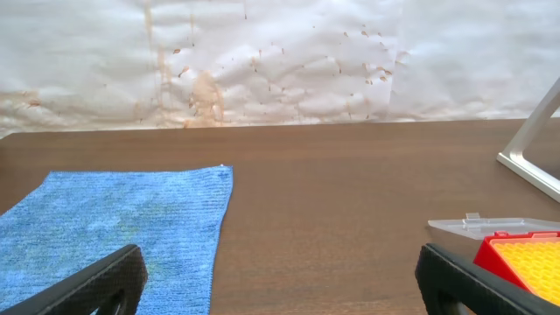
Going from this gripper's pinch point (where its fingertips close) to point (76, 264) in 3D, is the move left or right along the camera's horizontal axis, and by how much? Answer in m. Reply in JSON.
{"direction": "left", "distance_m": 0.211}

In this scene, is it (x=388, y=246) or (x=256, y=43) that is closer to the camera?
(x=388, y=246)

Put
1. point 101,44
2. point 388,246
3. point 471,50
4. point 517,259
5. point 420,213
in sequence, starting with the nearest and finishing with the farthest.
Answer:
point 517,259 → point 388,246 → point 420,213 → point 101,44 → point 471,50

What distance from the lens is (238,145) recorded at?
1.777 feet

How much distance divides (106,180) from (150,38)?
280 mm

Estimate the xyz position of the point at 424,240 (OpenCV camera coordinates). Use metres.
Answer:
(0.177, 0.095, 0.330)

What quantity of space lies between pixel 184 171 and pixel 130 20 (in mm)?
306

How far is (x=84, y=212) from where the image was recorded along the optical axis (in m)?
0.374

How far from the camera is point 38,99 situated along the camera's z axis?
576 millimetres

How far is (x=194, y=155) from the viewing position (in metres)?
0.511

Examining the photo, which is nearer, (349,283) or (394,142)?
(349,283)

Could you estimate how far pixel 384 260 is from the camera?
306 mm

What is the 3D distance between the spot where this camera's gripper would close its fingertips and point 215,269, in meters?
0.225

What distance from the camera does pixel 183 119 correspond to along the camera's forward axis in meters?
0.612

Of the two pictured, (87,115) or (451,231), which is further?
(87,115)

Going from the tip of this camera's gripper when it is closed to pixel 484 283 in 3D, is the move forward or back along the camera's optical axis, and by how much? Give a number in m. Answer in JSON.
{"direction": "back", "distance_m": 0.030}

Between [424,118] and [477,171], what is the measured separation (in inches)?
8.41

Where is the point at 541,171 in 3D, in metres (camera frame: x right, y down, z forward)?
(0.402, 0.020, 0.423)

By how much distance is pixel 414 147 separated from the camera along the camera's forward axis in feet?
1.732

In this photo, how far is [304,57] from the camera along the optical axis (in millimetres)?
564

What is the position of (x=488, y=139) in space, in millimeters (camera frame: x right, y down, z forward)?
(419, -37, 548)

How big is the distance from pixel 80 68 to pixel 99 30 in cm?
8.9

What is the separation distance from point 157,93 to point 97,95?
12.3 centimetres

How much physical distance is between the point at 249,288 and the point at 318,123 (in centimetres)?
42.0

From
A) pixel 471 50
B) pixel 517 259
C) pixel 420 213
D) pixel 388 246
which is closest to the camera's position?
pixel 517 259

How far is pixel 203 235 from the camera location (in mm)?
334

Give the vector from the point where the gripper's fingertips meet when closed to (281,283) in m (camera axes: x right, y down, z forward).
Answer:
(0.007, 0.088, 0.186)
